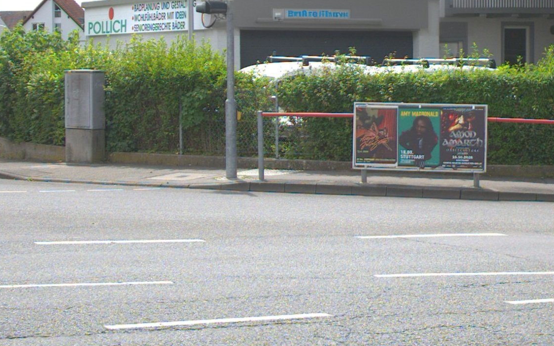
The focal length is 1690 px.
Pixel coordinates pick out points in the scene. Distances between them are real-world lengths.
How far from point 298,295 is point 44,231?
5.16 metres

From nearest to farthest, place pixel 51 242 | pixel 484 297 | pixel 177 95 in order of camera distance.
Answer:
pixel 484 297 < pixel 51 242 < pixel 177 95

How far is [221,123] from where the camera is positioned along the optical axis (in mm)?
27176

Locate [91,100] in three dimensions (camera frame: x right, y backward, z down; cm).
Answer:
(-313, -2857, -123)

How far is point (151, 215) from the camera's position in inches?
726

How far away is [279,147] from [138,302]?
15.8 metres

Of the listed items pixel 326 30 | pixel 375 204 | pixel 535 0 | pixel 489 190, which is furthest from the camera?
pixel 535 0

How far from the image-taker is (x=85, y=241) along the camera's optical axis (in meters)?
14.9

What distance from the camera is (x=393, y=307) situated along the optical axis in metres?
10.8

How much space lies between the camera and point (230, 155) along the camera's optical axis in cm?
2665

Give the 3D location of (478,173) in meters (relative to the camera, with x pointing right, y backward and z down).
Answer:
(2.94, -24.55, 0.01)

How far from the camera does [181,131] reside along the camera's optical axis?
2752 cm

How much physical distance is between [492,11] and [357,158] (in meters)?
13.0

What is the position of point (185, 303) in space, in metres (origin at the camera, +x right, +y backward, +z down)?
(-0.58, -10.71, 0.82)

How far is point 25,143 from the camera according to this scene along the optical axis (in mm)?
32464

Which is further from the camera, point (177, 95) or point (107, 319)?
point (177, 95)

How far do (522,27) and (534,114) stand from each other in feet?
49.6

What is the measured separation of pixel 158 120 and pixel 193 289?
1664 cm

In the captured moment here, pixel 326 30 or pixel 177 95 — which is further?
pixel 326 30

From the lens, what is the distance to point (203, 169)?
1026 inches

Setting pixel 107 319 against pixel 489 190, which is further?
pixel 489 190

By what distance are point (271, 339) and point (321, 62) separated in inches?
796

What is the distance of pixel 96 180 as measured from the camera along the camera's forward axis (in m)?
25.5
